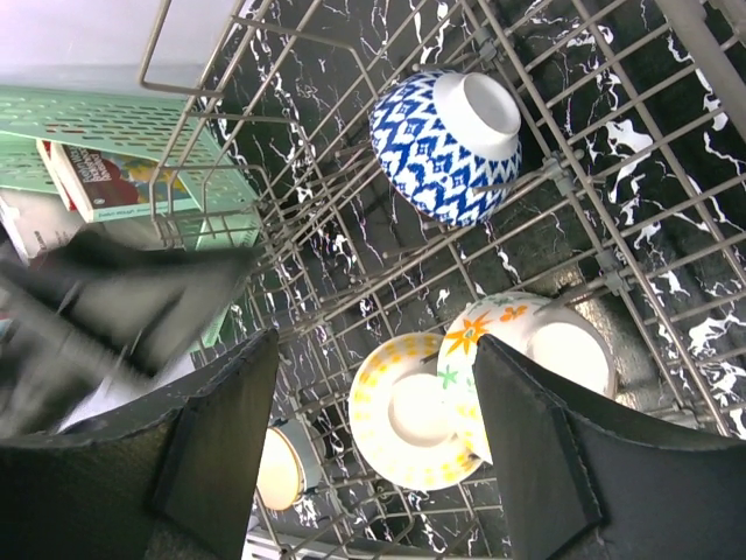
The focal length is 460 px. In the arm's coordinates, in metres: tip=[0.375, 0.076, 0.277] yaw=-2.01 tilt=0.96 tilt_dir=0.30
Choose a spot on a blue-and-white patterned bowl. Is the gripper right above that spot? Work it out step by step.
Blue-and-white patterned bowl: pixel (444, 128)
Going straight down, the gripper lands at: (615, 256)
Gap right in the image ≈ -0.073 m
Gap up in the image ≈ 0.084 m
Image right, in the arm's axes = (cos(yaw), sin(yaw)) = (cos(-2.01), sin(-2.01)) = (-0.425, -0.905)
Image up, in the arm's axes = (-sin(yaw), cos(yaw)) = (0.905, -0.425)
Move = gap right · image right + gap up · image up = -0.073 · (-0.425, -0.905) + 0.084 · (0.905, -0.425) = (0.107, 0.030) m
Target = tip + move = (0.375, 0.076) + (0.107, 0.030) = (0.482, 0.106) m
Length of the move = √(0.107² + 0.030²) = 0.111 m
Lined up (within 0.02 m)? 0.111 ≥ 0.02, so no
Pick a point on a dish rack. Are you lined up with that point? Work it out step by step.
Dish rack: pixel (340, 288)
Going straight down, the gripper lands at: (615, 256)
Gap right in the image ≈ -0.308 m
Gap up in the image ≈ -0.073 m
Image right, in the arm's axes = (cos(yaw), sin(yaw)) = (cos(-2.01), sin(-2.01)) = (-0.425, -0.905)
Image up, in the arm's axes = (-sin(yaw), cos(yaw)) = (0.905, -0.425)
Move = gap right · image right + gap up · image up = -0.308 · (-0.425, -0.905) + (-0.073) · (0.905, -0.425) = (0.065, 0.310) m
Target = tip + move = (0.375, 0.076) + (0.065, 0.310) = (0.440, 0.386) m
Length of the move = √(0.065² + 0.310²) = 0.317 m
Lined up (within 0.02 m)? 0.317 ≥ 0.02, so no
